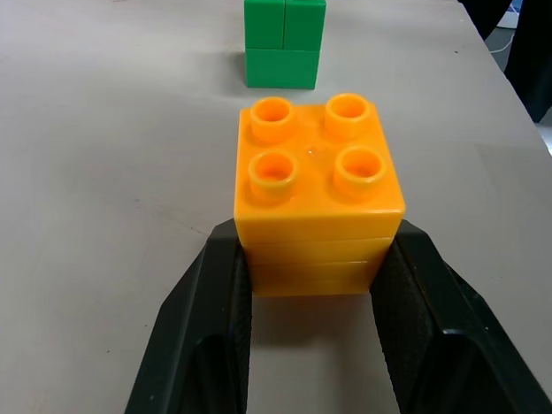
Looking through the camera, the orange-yellow cube at (315, 193) is about 70 millimetres away.
From where the picture was taken, the spot at (86, 315) is about 97 millimetres away.
Out of the spot at (264, 43) and the spot at (140, 301), the one further from the camera is the spot at (264, 43).
Of the spot at (382, 64) and the spot at (369, 210), the one with the larger depth is the spot at (382, 64).
Measured from the camera, the spot at (316, 319) is 90 millimetres away.
The distance between the lens and the spot at (176, 304) is 67 millimetres.
